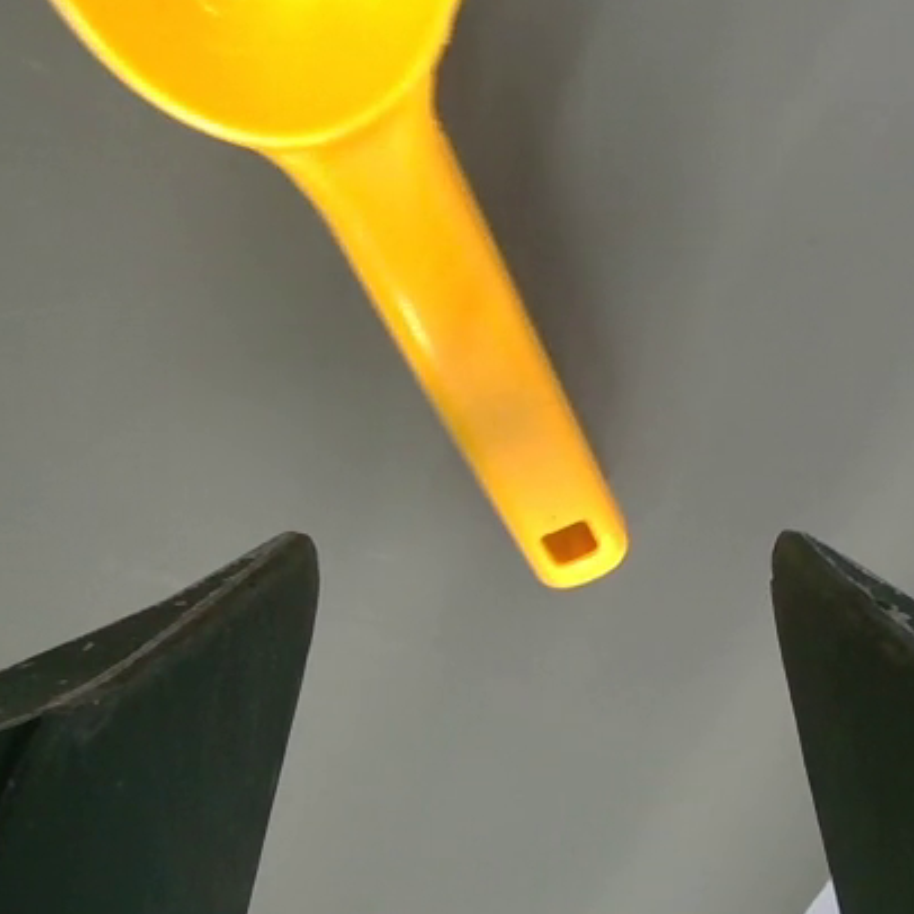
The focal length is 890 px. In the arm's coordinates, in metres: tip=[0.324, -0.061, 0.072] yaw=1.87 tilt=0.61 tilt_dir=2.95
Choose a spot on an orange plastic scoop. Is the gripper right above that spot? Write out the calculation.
Orange plastic scoop: at (278, 14)
Going straight down, the gripper lands at: (494, 481)
Gap right in the image ~ -0.034 m
Gap up in the image ~ 0.085 m
Image right, in the arm's axes = (cos(yaw), sin(yaw)) = (cos(1.87), sin(1.87)) = (-0.295, 0.956)
Image up, in the arm's axes = (-sin(yaw), cos(yaw)) = (-0.956, -0.295)
Move = gap right * image right + gap up * image up = -0.034 * (-0.295, 0.956) + 0.085 * (-0.956, -0.295) = (-0.071, -0.058) m
Target = tip + move = (0.324, -0.061) + (-0.071, -0.058) = (0.253, -0.119) m
Length of the move = sqrt((-0.071)**2 + (-0.058)**2) = 0.092 m
Lined up (within 0.02 m)? 0.092 >= 0.02, so no
